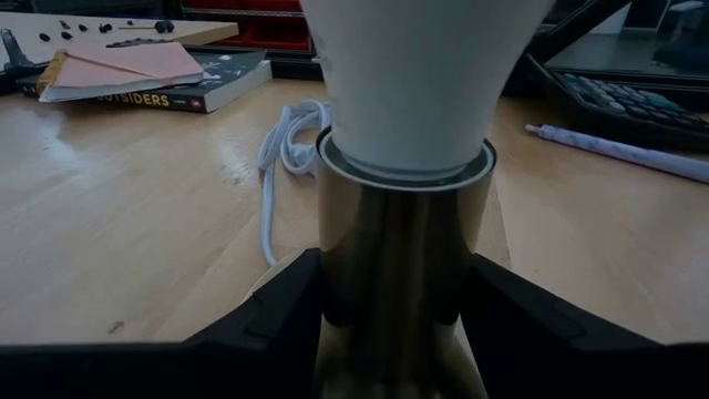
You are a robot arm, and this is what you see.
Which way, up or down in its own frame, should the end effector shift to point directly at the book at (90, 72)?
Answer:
Up.
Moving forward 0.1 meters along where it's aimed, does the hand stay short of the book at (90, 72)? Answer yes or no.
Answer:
Yes.
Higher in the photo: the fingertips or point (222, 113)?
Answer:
Point (222, 113).
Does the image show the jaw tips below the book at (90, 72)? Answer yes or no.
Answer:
Yes.
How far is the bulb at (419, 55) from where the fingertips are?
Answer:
0.067 meters.
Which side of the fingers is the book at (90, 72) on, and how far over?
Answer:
Left: 0.260 meters.
